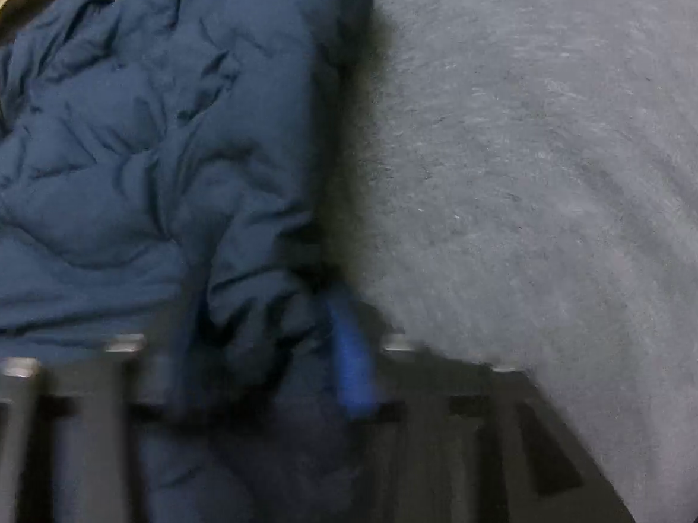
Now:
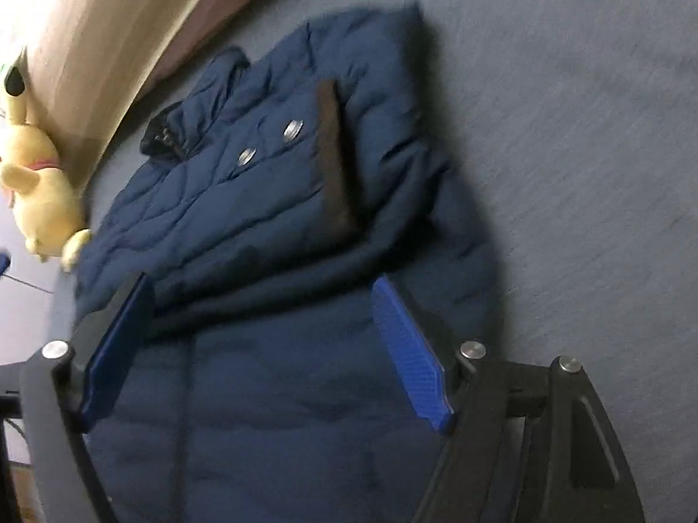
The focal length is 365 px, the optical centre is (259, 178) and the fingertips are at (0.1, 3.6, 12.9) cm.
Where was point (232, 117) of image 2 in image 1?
[60, 73]
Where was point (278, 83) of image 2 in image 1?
[123, 42]
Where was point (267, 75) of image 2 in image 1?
[114, 25]
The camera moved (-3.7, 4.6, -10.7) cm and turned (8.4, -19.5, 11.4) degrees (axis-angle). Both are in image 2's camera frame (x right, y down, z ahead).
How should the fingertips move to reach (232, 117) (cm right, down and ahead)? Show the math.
In image 1: (60, 73)
Lens distortion: too large to triangulate
Depth by eye ≈ 36.1 cm
Right of the camera = (x - centre x) × depth / focal length = (232 - 259) × 36.1 / 365 = -2.7 cm
Down from the camera = (y - centre y) × depth / focal length = (117 - 178) × 36.1 / 365 = -6.0 cm
From the fingertips = (right, down, depth) - fingertips = (-2.7, -6.0, 36.1) - (0.1, 3.6, 12.9) = (-2.8, -9.6, 23.2) cm
Would the fingertips close on that exact spot? no
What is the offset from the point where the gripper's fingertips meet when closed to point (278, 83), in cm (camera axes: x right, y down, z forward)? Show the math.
In image 1: (123, 42)
Lens distortion: too large to triangulate
Depth by eye ≈ 31.9 cm
Right of the camera ≈ 1.7 cm
Down from the camera ≈ -8.5 cm
From the fingertips = (right, down, depth) - fingertips = (1.7, -8.5, 31.9) - (0.1, 3.6, 12.9) = (1.6, -12.1, 19.0) cm
Would the fingertips close on that exact spot? no
